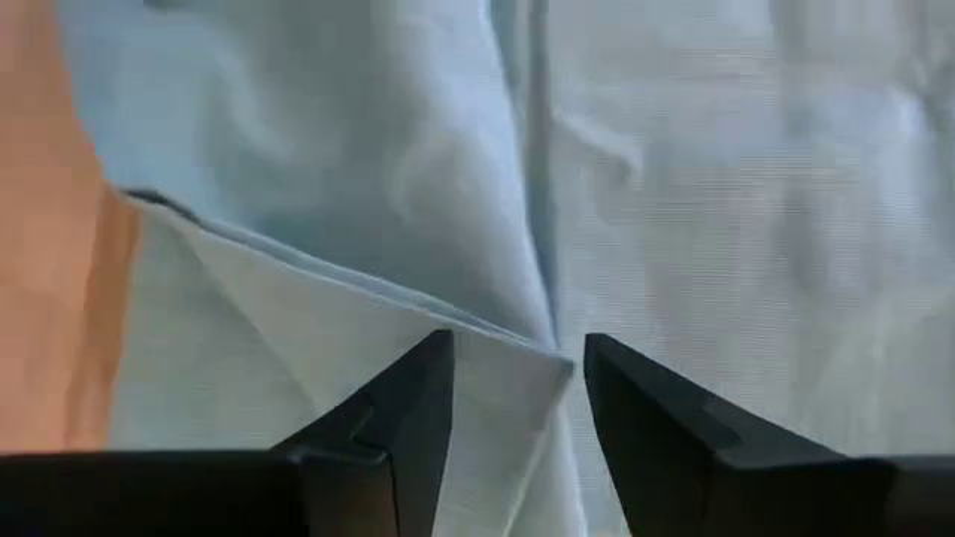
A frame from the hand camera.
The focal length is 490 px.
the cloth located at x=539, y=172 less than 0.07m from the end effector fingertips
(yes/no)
yes
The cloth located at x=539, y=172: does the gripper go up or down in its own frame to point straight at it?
up
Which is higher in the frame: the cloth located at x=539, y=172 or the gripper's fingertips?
the cloth located at x=539, y=172
